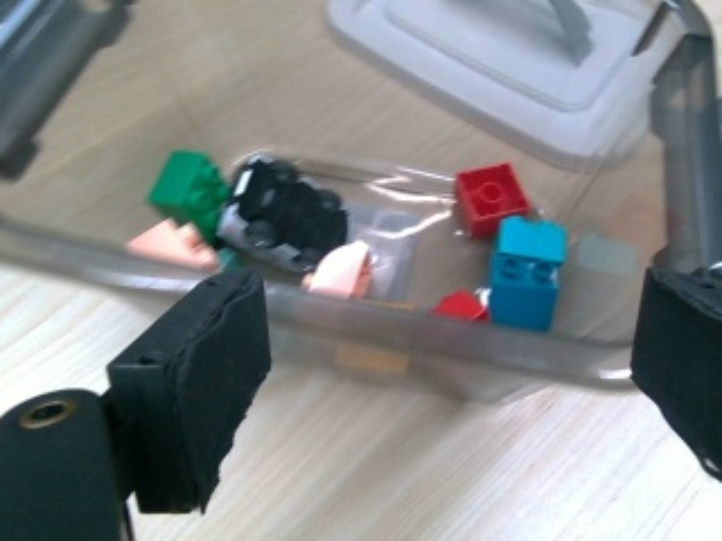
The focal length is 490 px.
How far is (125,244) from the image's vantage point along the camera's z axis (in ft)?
0.778

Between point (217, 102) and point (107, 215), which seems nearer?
point (107, 215)

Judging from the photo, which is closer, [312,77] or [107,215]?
[107,215]

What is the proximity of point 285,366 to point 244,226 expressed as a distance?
73 mm

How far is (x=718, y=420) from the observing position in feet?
0.229

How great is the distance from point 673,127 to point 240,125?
0.760 feet

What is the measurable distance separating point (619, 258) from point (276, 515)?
0.601ft

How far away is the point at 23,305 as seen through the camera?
281 millimetres

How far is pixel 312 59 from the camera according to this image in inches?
13.71

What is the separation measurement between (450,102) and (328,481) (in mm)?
238

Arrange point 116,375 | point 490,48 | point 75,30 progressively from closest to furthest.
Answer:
point 116,375 → point 75,30 → point 490,48

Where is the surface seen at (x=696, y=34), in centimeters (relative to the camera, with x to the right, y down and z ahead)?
(11.6, -8.2, 15.9)

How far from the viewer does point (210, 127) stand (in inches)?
11.22

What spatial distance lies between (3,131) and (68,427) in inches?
6.09

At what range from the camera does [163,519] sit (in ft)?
0.742

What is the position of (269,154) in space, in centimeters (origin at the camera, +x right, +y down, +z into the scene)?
(-5.6, -7.3, 31.3)

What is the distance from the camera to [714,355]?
0.071 meters

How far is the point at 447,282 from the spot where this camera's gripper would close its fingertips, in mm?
154

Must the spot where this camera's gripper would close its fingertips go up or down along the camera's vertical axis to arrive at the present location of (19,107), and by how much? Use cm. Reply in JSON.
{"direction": "up", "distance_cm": 6.4}

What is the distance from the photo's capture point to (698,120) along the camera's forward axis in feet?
0.500

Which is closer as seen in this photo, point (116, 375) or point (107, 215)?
point (116, 375)

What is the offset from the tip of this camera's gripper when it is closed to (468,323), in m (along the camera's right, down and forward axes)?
(0.006, 0.006, 0.007)

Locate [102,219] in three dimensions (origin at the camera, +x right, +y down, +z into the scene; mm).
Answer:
(-112, -22, 224)

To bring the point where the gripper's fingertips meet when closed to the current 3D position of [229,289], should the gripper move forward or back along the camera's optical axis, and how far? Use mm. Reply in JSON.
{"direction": "back", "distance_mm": 23}

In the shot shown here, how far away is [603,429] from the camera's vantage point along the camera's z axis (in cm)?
22.5

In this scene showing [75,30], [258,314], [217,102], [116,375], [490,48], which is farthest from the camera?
[490,48]

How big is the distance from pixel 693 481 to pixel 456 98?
0.828 feet
